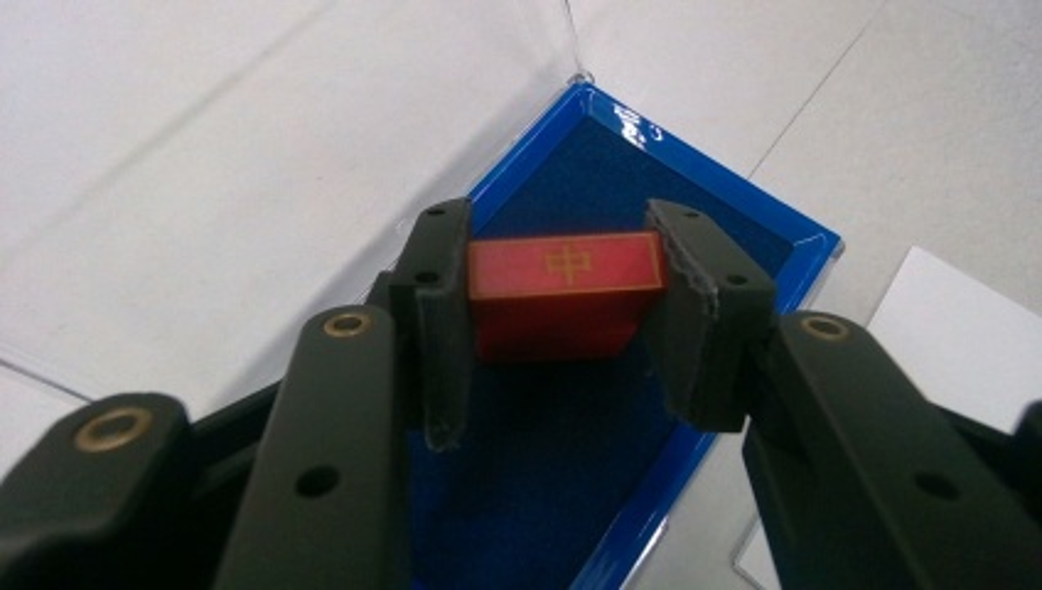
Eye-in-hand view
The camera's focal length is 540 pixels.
Question: Estimate the red block's real width, not how big it looks in the image.
(A) 3.4 cm
(B) 5.7 cm
Answer: (A) 3.4 cm

Question: Work out how far the red block is from the camera's viewpoint.
(A) 17.9 cm
(B) 33.6 cm
(C) 9.5 cm
Answer: (C) 9.5 cm

